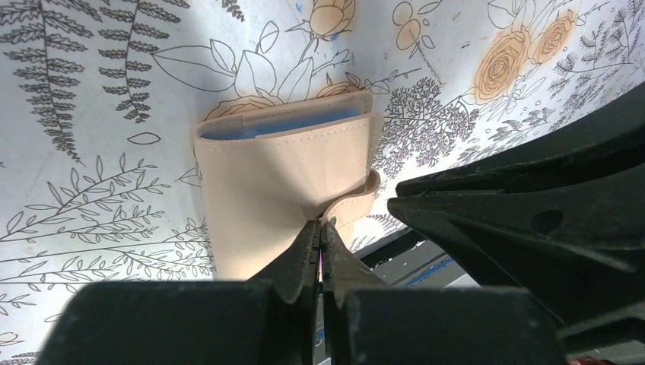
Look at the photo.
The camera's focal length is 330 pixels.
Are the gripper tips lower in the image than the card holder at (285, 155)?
yes

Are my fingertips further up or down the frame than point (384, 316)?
up

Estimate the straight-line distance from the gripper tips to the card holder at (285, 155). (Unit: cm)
4.5 cm

